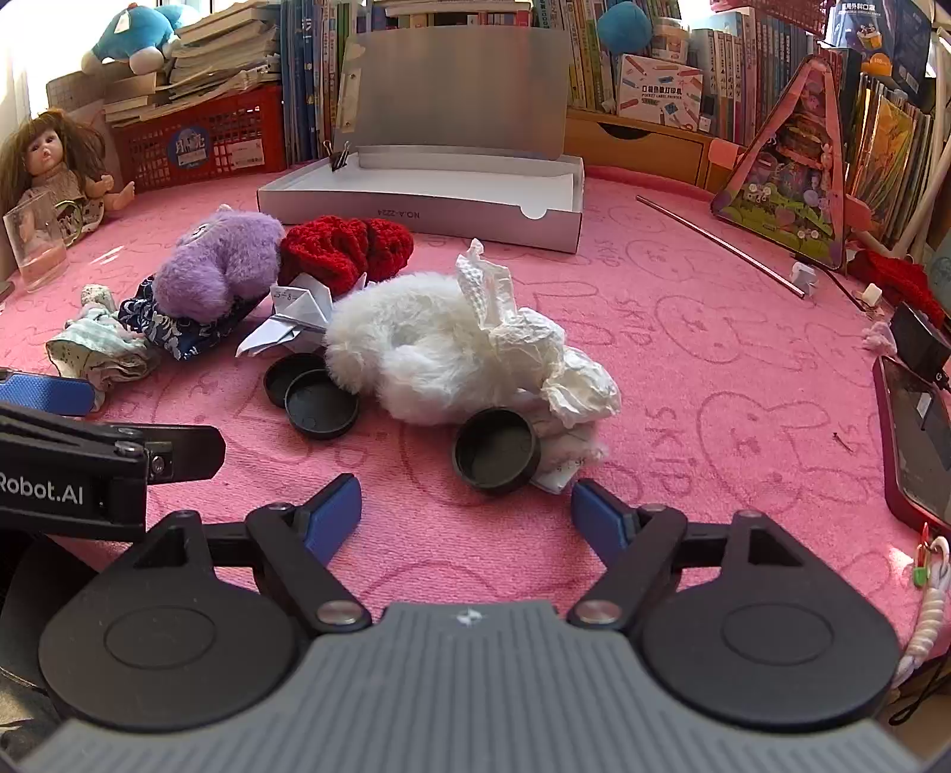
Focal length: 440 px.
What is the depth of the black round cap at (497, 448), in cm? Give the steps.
Actual size ≈ 3.2 cm
Edges: (483, 490), (510, 410)
Apparent size = √((510 − 483)² + (490 − 410)²) = 84 px
Distance = focal length × actual size ÷ apparent size = 440 × 3.2 ÷ 84 = 16.8 cm
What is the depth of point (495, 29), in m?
0.452
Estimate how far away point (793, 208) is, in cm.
38.6
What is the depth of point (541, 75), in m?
0.468
